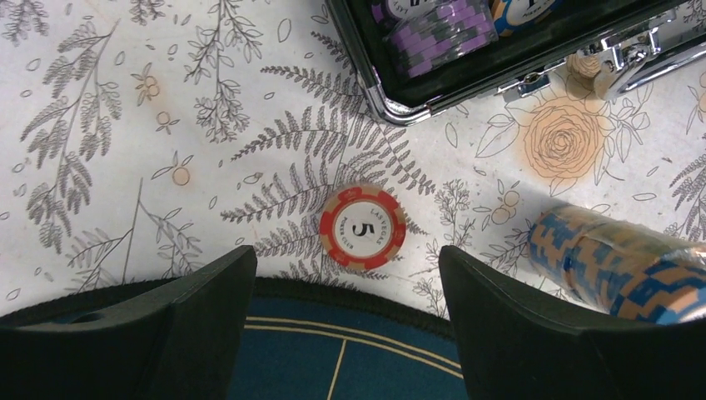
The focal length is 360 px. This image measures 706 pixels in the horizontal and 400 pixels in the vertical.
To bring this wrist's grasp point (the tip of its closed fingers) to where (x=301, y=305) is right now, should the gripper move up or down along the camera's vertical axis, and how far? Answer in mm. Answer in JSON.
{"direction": "down", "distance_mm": 33}

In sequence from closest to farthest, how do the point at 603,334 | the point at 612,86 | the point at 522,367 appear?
1. the point at 603,334
2. the point at 522,367
3. the point at 612,86

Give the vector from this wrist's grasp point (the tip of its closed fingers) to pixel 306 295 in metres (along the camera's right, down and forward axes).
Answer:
(-0.022, 0.028, 0.033)

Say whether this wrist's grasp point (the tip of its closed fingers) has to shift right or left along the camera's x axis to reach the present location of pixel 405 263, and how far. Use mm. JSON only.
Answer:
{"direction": "right", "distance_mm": 28}

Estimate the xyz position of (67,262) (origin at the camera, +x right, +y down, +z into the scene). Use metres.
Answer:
(-0.142, 0.029, 0.175)

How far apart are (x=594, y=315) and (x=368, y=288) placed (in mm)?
123

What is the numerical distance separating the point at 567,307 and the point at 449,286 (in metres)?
0.05

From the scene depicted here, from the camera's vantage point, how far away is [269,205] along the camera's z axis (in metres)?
0.18

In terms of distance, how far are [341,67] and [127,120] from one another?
102 millimetres

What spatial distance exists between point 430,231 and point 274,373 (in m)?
0.11

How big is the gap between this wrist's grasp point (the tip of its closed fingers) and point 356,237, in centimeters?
1.6

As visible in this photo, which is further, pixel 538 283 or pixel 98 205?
pixel 538 283

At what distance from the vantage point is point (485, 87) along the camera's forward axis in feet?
0.44

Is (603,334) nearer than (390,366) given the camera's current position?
Yes

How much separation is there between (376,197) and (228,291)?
7.6cm

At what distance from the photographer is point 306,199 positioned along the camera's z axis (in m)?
0.18

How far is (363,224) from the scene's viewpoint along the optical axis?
16.4 centimetres

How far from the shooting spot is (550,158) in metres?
0.18

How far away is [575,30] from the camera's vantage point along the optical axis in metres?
0.13

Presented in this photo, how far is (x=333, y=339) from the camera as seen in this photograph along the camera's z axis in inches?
7.39

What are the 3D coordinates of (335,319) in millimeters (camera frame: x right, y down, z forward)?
(-10, 60, 185)

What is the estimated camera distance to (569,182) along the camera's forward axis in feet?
0.60

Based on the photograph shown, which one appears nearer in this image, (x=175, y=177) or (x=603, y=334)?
(x=603, y=334)

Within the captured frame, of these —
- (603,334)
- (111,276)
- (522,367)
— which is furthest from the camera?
(111,276)

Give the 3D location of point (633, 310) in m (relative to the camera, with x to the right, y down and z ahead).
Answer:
(0.091, 0.035, 0.115)

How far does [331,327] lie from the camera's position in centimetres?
18.6

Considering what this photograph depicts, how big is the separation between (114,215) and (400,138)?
0.471 feet
